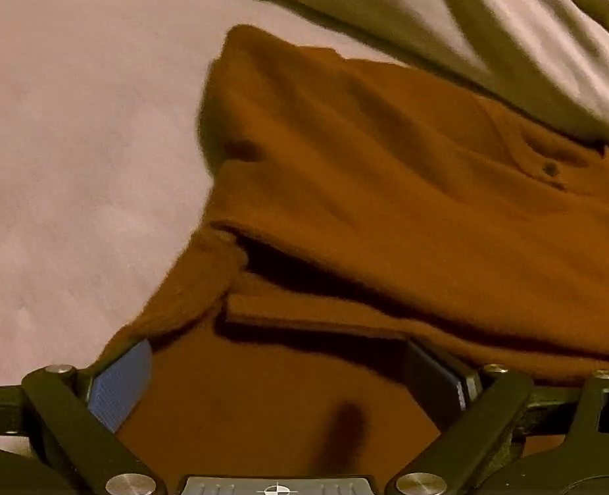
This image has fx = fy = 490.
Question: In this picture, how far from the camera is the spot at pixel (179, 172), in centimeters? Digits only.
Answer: 23.0

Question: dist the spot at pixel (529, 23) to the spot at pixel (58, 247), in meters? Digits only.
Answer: 0.384

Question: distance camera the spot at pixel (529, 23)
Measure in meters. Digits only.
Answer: 0.351

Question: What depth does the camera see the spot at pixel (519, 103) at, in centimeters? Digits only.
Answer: 37.8

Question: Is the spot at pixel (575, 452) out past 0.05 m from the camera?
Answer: yes

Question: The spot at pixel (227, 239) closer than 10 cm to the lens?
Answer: no

